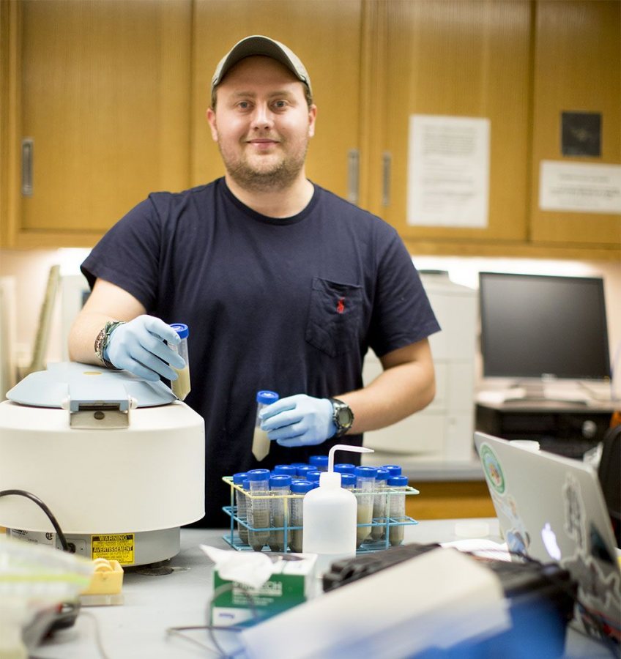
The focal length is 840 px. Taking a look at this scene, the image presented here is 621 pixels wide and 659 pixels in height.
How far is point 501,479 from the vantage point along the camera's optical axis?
1.05 m

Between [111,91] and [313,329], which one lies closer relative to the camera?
[313,329]

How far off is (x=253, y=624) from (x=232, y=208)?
1.06m

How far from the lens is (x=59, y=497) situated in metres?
1.06

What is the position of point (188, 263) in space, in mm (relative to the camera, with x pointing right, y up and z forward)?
(-250, 135, 1717)

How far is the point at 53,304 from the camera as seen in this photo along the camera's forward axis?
104 inches

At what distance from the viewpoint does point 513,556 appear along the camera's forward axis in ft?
3.46

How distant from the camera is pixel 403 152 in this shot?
9.46ft

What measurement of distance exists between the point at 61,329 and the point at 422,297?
1377 mm

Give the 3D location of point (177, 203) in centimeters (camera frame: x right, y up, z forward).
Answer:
(-28, 27, 178)

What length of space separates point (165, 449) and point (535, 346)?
2.13 metres

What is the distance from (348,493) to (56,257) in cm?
210

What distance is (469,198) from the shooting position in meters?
2.96

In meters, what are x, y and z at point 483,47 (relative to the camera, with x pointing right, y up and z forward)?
(0.61, 0.99, 2.94)

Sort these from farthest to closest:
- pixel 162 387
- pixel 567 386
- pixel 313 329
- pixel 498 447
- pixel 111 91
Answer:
pixel 567 386
pixel 111 91
pixel 313 329
pixel 162 387
pixel 498 447

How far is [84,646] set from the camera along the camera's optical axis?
0.90 metres

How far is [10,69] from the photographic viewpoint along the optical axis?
263cm

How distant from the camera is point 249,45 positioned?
170 cm

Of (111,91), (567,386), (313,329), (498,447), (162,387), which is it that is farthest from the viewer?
(567,386)

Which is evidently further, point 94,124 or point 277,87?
point 94,124

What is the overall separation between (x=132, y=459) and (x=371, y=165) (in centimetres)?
198

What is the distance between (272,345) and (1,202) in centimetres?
142

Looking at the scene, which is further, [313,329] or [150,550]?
[313,329]
